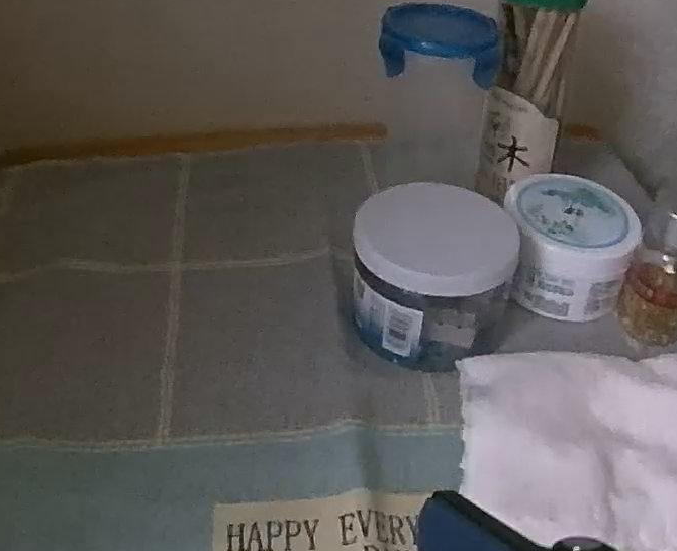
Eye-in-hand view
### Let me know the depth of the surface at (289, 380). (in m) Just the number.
0.428

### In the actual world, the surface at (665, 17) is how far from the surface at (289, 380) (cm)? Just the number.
50.7

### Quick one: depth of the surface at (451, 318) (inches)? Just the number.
16.5

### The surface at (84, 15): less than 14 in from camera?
No.

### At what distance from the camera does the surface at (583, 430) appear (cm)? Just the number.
37.4

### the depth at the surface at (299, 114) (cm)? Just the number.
65.3

